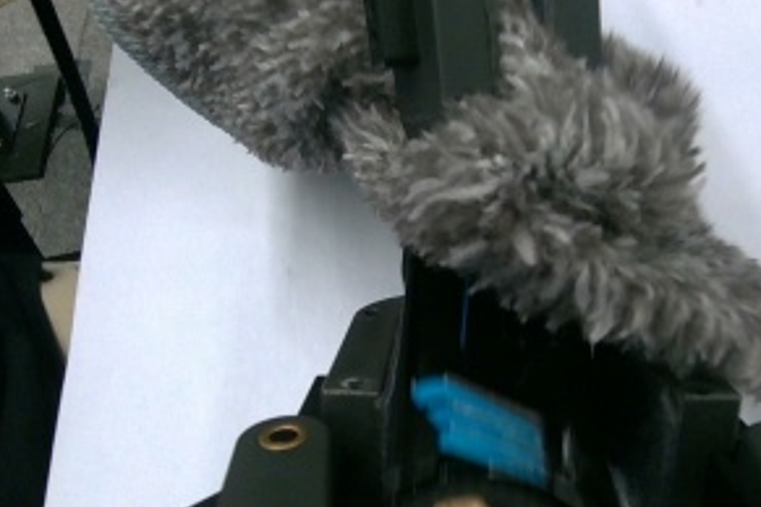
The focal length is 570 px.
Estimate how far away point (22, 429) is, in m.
0.221
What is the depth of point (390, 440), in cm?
7.5
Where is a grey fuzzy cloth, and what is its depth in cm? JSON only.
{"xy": [537, 194], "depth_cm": 6.7}
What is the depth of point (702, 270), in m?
0.071
